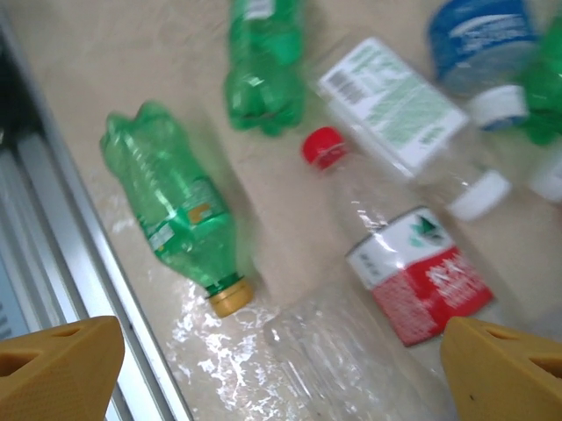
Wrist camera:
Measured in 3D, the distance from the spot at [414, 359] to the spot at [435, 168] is 0.136 m.
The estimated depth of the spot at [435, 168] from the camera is 0.231 m.
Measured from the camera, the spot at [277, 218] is 0.277 m away.
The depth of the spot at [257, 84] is 0.243 m.
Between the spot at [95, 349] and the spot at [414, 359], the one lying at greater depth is the spot at [414, 359].
